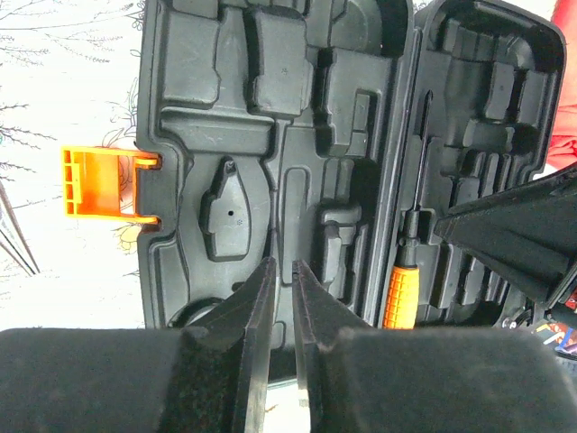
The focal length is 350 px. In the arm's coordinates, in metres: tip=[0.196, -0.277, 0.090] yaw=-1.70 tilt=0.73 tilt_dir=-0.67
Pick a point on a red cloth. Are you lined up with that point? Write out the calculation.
Red cloth: at (562, 155)
Where the gripper would land, going straight down: (240, 229)
Offset right in the picture ≈ 0.313 m
Offset up in the picture ≈ 0.033 m
Picture right, in the arm's axes = (cos(yaw), sin(yaw)) = (cos(-1.70), sin(-1.70)) = (-0.129, -0.992)
Picture up, in the arm's axes = (-sin(yaw), cos(yaw)) = (0.992, -0.129)
Move = offset right × picture right + offset up × picture up = 0.313 × (-0.129, -0.992) + 0.033 × (0.992, -0.129) = (-0.008, -0.315) m
Target = tip + move = (0.196, -0.277) + (-0.008, -0.315) = (0.188, -0.592) m
Length of the move = √((-0.008)² + (-0.315)²) = 0.315 m
Lined up (within 0.02 m)? 0.315 ≥ 0.02, so no
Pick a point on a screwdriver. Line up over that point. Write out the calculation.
Screwdriver: at (403, 286)
Where the gripper would land, going straight down: (240, 229)
Offset right in the picture ≈ 0.118 m
Offset up in the picture ≈ -0.055 m
Picture right, in the arm's axes = (cos(yaw), sin(yaw)) = (cos(-1.70), sin(-1.70)) = (-0.129, -0.992)
Picture up, in the arm's axes = (-sin(yaw), cos(yaw)) = (0.992, -0.129)
Move = offset right × picture right + offset up × picture up = 0.118 × (-0.129, -0.992) + (-0.055) × (0.992, -0.129) = (-0.070, -0.110) m
Target = tip + move = (0.196, -0.277) + (-0.070, -0.110) = (0.126, -0.387) m
Length of the move = √((-0.070)² + (-0.110)²) = 0.130 m
Lined up to begin with (within 0.02 m)? 0.130 ≥ 0.02, so no
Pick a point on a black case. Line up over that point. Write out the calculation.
Black case: at (281, 105)
Where the gripper would land, going straight down: (240, 229)
Offset right in the picture ≈ 0.023 m
Offset up in the picture ≈ 0.068 m
Picture right, in the arm's axes = (cos(yaw), sin(yaw)) = (cos(-1.70), sin(-1.70)) = (-0.129, -0.992)
Picture up, in the arm's axes = (-sin(yaw), cos(yaw)) = (0.992, -0.129)
Move = offset right × picture right + offset up × picture up = 0.023 × (-0.129, -0.992) + 0.068 × (0.992, -0.129) = (0.064, -0.032) m
Target = tip + move = (0.196, -0.277) + (0.064, -0.032) = (0.260, -0.309) m
Length of the move = √(0.064² + (-0.032)²) = 0.072 m
Lined up to begin with (within 0.02 m)? 0.072 ≥ 0.02, so no
